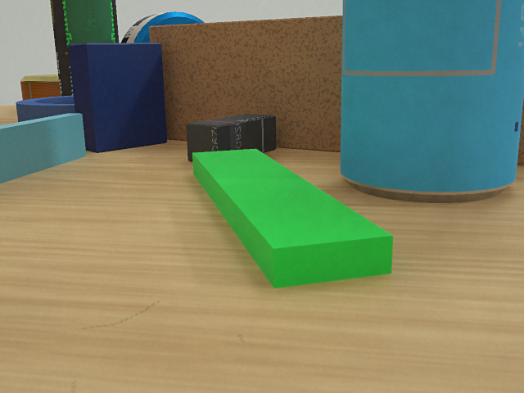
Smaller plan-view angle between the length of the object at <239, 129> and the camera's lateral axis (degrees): 55 degrees
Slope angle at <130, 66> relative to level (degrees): 90 degrees
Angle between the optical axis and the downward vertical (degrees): 76 degrees
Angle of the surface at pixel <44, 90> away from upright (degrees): 0 degrees
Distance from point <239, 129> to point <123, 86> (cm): 8 centimetres
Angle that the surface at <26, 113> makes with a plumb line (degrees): 0 degrees
